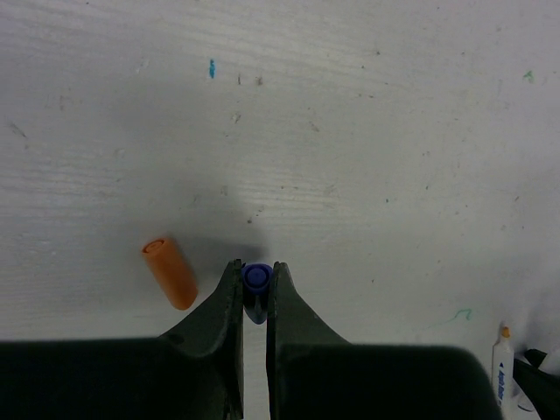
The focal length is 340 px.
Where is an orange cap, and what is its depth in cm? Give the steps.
Location: (171, 273)
Opposite edges: (153, 240), (192, 304)
Span in pixels = √((192 − 153)² + (304 − 240)²) = 75 px
Physical span ≈ 3.3 cm
Depth = focal length × physical span / span in pixels = 340 × 3.3 / 75 = 15.0 cm
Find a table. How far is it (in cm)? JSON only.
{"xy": [367, 131], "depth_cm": 15.4}
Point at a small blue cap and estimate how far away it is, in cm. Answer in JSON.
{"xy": [255, 279], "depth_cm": 12.5}
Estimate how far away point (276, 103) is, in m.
0.137
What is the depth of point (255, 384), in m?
0.189
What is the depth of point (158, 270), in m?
0.138
